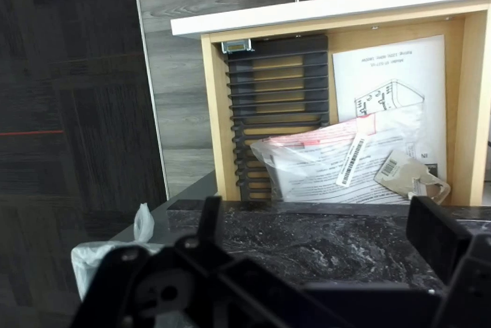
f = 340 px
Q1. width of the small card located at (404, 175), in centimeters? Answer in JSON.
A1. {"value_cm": 5.4}

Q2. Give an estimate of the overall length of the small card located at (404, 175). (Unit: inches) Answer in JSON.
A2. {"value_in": 3.9}

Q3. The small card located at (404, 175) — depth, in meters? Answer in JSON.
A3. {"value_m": 0.514}

